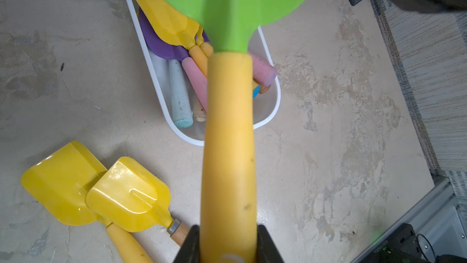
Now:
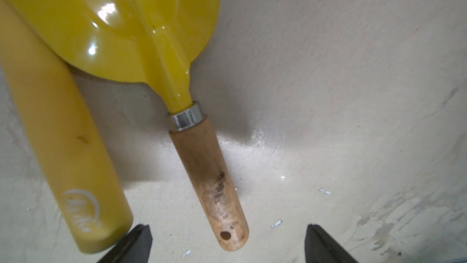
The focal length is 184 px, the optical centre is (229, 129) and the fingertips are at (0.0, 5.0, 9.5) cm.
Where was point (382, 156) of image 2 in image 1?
[274, 188]
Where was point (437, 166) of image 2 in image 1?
[310, 173]
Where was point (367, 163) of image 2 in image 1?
[269, 195]
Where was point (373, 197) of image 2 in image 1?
[292, 209]
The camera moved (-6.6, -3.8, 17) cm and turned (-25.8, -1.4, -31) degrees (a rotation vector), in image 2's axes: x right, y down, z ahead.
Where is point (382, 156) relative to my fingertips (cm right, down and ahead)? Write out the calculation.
Match in image 1: (274, 188)
Lens distortion: small
With the camera's turn undone = (274, 188) rotated by (25.8, 1.4, 31) degrees = (262, 122)
Disparity in x = 262 - 382 = -120 px
Pixels from centre = 262 - 229 = 33 px
Depth = (focal length * move right - pixels from centre * move ahead) / disparity = (184 * (-6.6) - 33 * 17) / (-120) = (-1214.4 - 561) / (-120) = -1775.4 / (-120) = 14.8 cm
Right of the camera ~ 12.4 cm
Down from the camera ~ 2.0 cm
From the fingertips = (right, down, depth) - fingertips = (12.4, 2.0, 14.8) - (0.0, 5.0, 9.5) = (12.4, -3.0, 5.3) cm
Is that point where the fingertips would close? no
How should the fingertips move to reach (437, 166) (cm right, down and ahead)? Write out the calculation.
Match in image 1: (310, 173)
Lens distortion: small
With the camera's turn undone = (310, 173) rotated by (25.8, 1.4, 31) degrees = (299, 128)
Disparity in x = 299 - 437 = -138 px
Pixels from centre = 299 - 229 = 70 px
Depth = (focal length * move right - pixels from centre * move ahead) / disparity = (184 * (-6.6) - 70 * 17) / (-138) = (-1214.4 - 1190) / (-138) = -2404.4 / (-138) = 17.4 cm
Right of the camera ~ 19.8 cm
Down from the camera ~ 3.3 cm
From the fingertips = (right, down, depth) - fingertips = (19.8, 3.3, 17.4) - (0.0, 5.0, 9.5) = (19.8, -1.7, 7.9) cm
Is that point where the fingertips would close? no
